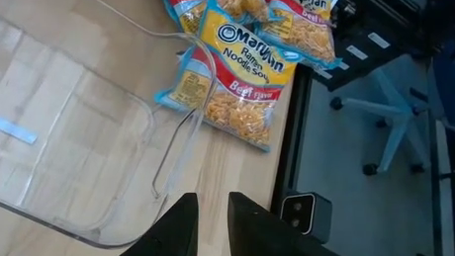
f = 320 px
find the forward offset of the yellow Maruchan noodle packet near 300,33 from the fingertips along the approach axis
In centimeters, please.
34
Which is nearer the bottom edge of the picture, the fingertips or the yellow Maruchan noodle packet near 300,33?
The fingertips
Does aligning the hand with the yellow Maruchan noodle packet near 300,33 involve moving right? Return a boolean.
True
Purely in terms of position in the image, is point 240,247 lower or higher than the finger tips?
Lower
